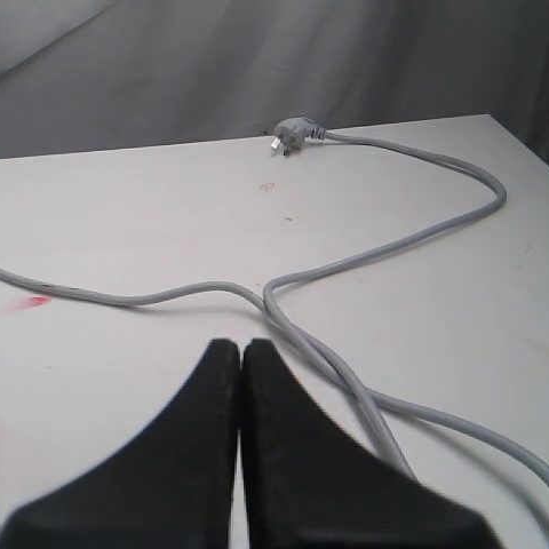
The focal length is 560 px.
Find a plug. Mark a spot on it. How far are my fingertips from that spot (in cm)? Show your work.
Where the fingertips would meet: at (240, 408), depth ≈ 12.0 cm
Plug: at (292, 132), depth ≈ 62.2 cm
Ahead = object depth - fingertip depth = 62.2 - 12.0 = 50.2 cm
Right of the fingertips ≈ 6.4 cm
Down from the fingertips ≈ -16.4 cm
Total distance = √(ahead² + right² + down²) = √(50.2² + 6.4² + (-16.4)²) = 53.2 cm
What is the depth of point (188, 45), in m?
0.889
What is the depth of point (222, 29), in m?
0.880
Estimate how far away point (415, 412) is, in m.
0.315
